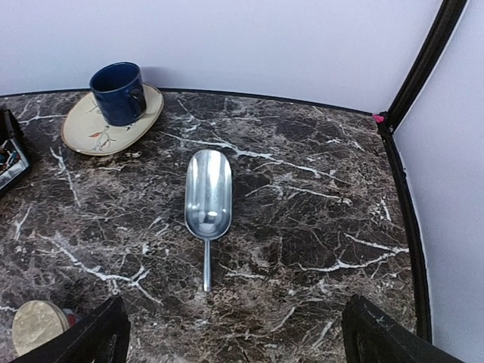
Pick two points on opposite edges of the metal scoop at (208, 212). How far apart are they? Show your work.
Actual size ≈ 17.7 cm
Opposite edges: (208, 150), (208, 290)
Apparent size = 290 − 150 = 140 px
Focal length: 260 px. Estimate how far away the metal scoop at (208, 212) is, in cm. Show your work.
Depth = focal length × actual size ÷ apparent size = 260 × 17.7 ÷ 140 = 32.9 cm
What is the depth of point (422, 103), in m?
0.422
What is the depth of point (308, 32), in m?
0.398
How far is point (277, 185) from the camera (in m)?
0.388
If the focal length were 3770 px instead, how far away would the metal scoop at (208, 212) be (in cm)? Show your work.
Depth = focal length × actual size ÷ apparent size = 3770 × 17.7 ÷ 140 = 476.6 cm
